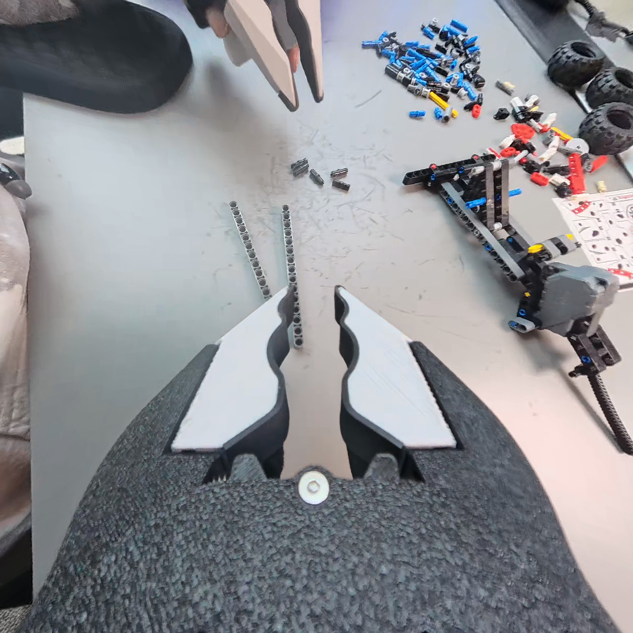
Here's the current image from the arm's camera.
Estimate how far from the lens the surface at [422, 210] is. 0.244 m
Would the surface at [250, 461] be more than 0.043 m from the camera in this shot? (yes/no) yes
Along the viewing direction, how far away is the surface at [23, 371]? 0.165 m
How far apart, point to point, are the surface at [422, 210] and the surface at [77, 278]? 0.280 m
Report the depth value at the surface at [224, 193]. 0.224 m
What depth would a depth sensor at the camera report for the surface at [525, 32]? 0.364 m
